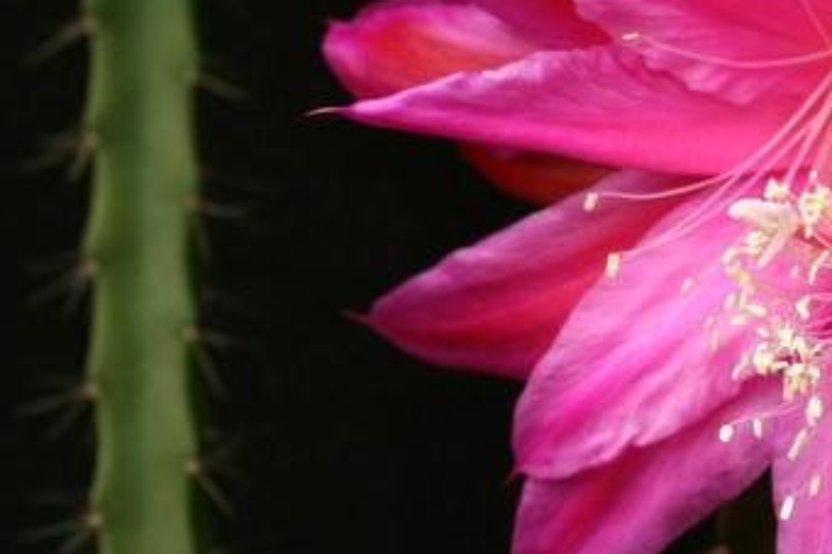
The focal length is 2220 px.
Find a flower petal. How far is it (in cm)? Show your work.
Location: (584, 113)
Opposite edges: (345, 108), (779, 128)
Apparent span = √((779 − 345)² + (128 − 108)²) = 434 px
Actual span ≈ 5.0 cm
Depth = focal length × actual span / apparent span = 2220 × 5.0 / 434 = 25.6 cm
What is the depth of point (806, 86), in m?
0.26
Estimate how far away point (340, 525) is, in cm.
37.0
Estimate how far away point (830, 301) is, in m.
0.26
